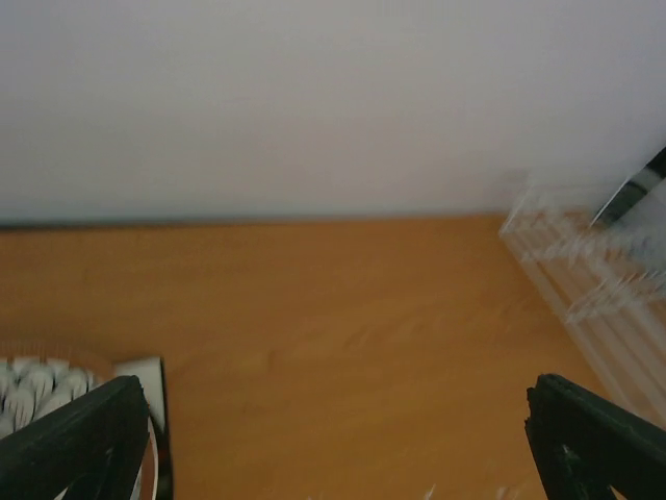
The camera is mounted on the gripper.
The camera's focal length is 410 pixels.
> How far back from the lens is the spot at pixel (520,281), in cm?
61.5
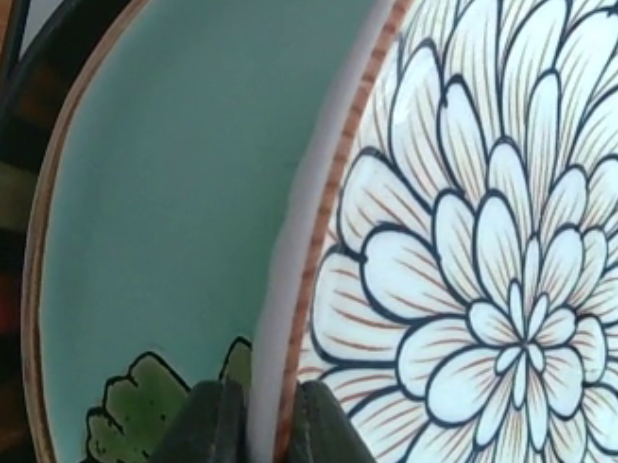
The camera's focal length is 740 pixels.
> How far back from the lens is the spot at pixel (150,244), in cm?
15.2
